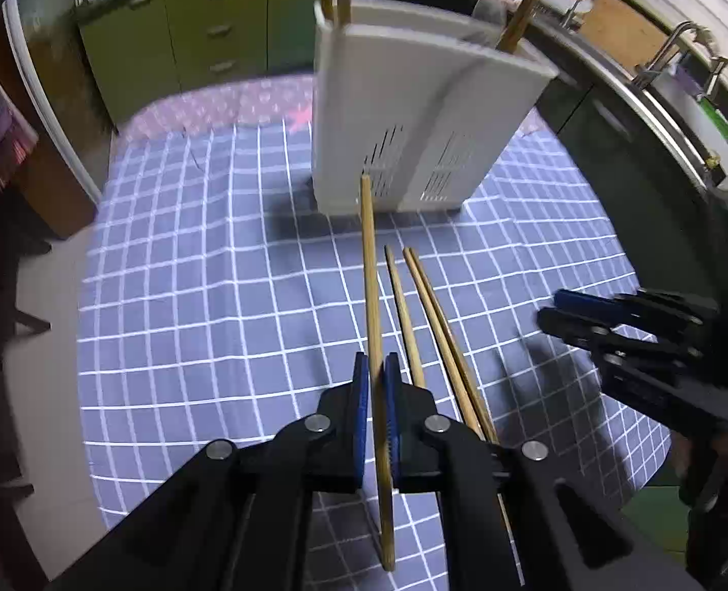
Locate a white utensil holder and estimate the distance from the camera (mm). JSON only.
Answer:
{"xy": [404, 120], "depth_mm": 161}

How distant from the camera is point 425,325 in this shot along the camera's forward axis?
0.737 ft

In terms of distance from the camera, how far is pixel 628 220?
56.3 centimetres

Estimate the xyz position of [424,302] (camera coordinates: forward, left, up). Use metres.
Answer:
(0.229, -0.044, -0.005)

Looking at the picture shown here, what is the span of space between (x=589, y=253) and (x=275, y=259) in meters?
0.324

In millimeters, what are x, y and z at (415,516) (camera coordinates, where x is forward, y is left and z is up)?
(171, -33, -150)

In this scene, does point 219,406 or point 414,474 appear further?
point 219,406

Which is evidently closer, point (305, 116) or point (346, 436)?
point (346, 436)

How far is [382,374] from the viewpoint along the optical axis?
0.120 m

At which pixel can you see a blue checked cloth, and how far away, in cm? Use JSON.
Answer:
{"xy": [200, 283], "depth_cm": 21.1}

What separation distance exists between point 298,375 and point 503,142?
21.5cm

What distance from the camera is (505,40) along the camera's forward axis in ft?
0.480

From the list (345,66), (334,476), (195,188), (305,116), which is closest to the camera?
(334,476)

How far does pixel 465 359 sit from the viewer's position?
0.710 feet

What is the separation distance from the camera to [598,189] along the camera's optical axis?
0.610 metres

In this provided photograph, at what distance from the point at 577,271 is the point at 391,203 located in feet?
0.682

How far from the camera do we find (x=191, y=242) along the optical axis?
221 millimetres

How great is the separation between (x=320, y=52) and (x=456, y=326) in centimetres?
20.1

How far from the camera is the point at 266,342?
0.666 feet
